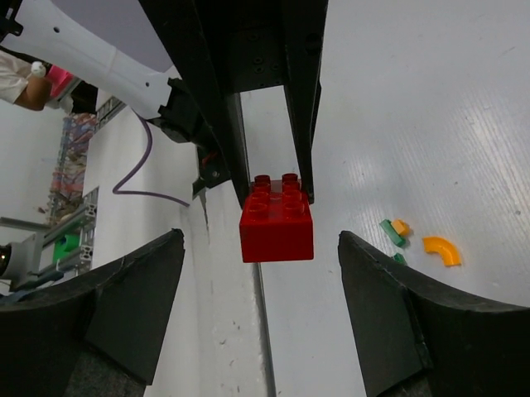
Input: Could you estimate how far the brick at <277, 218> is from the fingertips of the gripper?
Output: Something like 1.4 centimetres.
